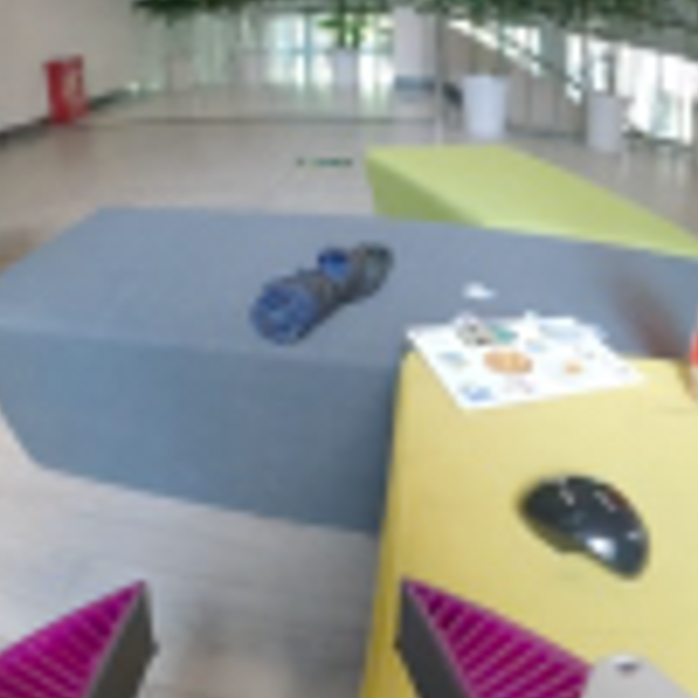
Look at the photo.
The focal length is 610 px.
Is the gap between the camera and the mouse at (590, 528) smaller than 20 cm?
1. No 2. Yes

1

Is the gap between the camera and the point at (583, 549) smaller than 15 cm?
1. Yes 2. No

2

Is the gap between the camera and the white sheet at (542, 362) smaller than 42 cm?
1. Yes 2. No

2

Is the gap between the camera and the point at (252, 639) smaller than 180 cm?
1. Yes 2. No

1

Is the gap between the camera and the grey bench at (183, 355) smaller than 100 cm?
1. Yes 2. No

1

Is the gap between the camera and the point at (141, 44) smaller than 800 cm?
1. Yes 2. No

1

